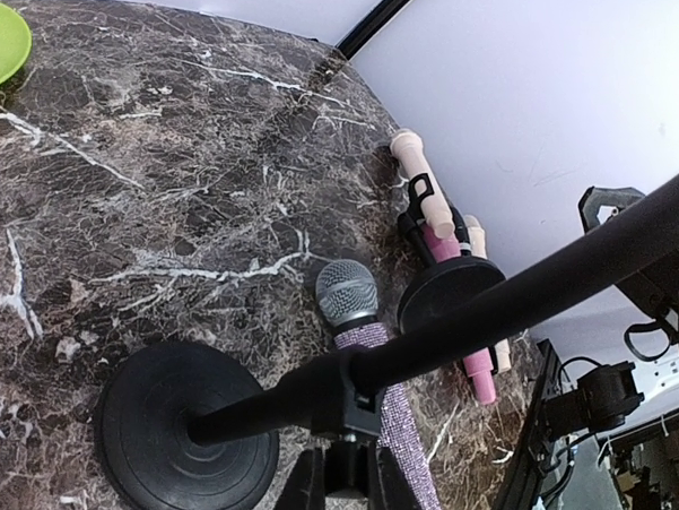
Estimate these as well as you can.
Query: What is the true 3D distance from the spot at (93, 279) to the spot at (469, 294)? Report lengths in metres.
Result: 0.307m
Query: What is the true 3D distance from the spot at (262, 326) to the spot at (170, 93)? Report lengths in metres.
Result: 0.237m
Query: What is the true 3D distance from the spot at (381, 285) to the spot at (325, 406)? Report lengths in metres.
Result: 0.294m
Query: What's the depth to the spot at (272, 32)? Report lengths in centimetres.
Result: 54.5cm
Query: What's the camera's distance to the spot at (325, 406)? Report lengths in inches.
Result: 4.1in
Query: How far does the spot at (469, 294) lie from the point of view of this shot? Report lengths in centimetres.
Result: 34.7cm
